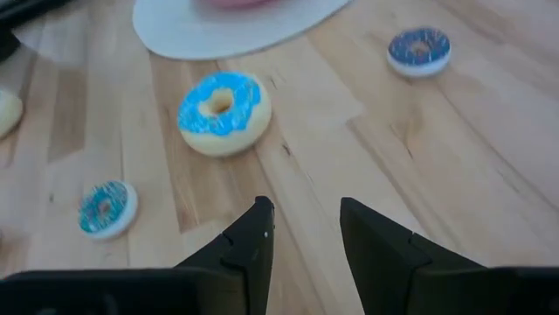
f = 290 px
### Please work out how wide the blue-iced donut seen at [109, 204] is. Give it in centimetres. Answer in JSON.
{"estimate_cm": 4.7}

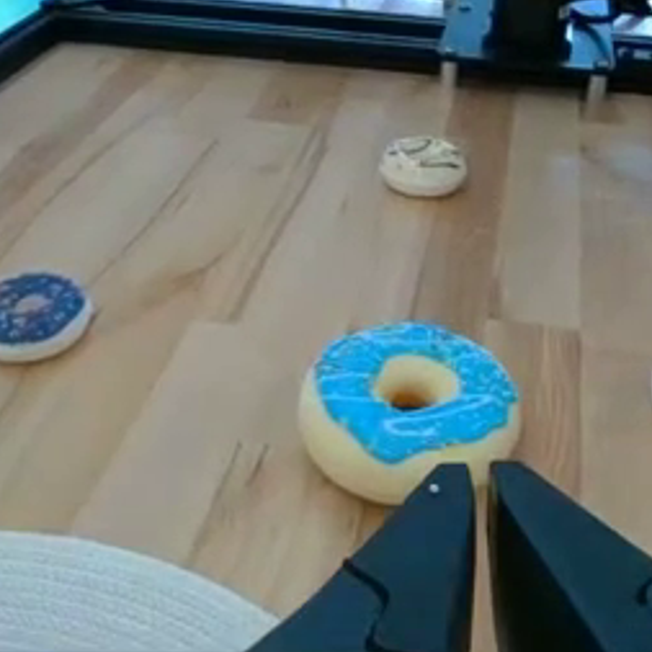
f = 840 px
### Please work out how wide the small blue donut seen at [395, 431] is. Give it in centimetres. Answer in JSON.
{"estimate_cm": 6.8}

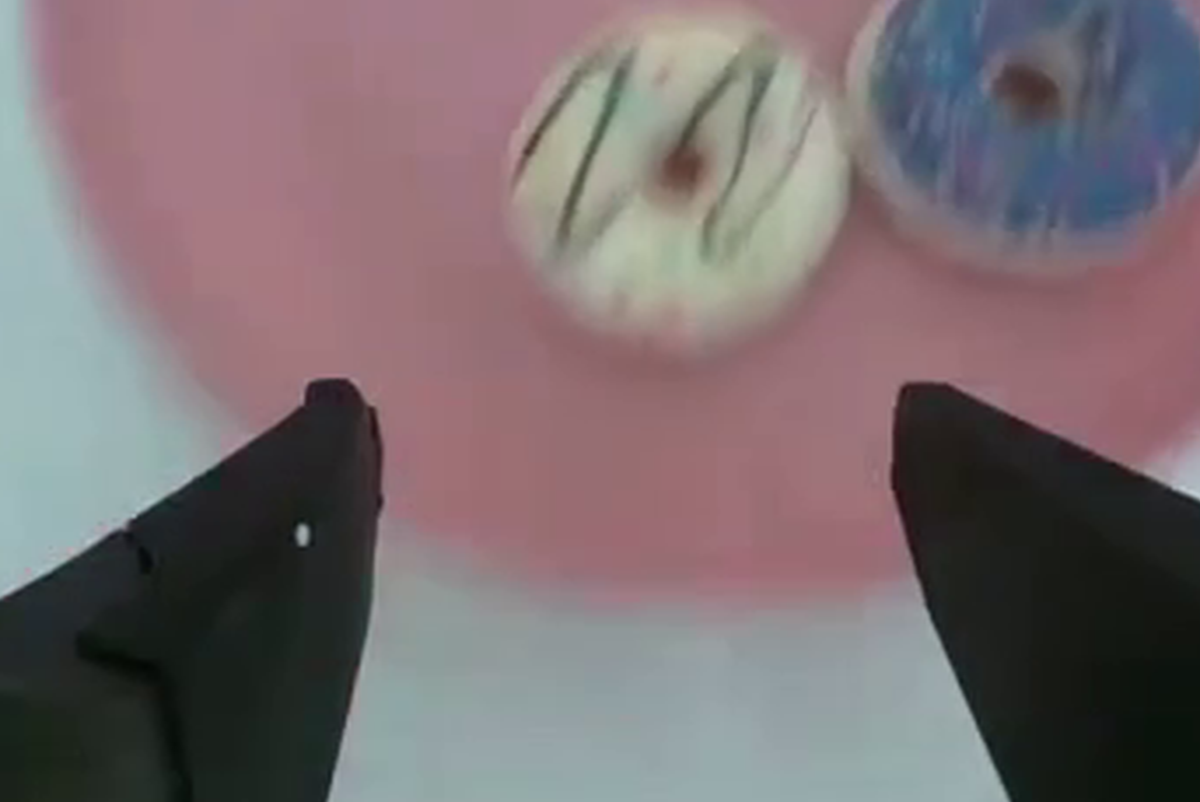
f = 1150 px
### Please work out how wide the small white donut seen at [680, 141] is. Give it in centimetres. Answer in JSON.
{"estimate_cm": 4.6}

